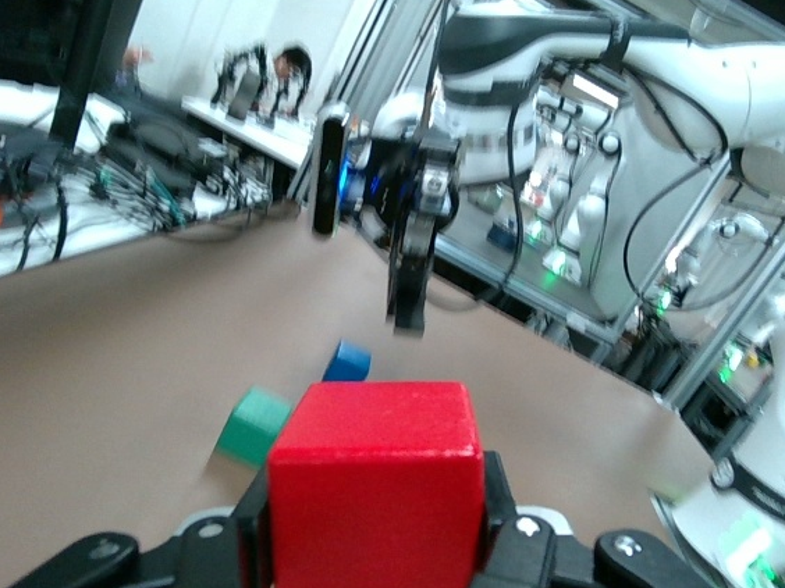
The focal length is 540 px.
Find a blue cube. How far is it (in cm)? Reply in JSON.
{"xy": [345, 363], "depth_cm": 70.4}
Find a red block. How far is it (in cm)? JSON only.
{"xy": [372, 494], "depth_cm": 12.1}
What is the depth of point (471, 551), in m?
0.122
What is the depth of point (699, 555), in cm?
78.4
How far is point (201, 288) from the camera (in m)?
0.805
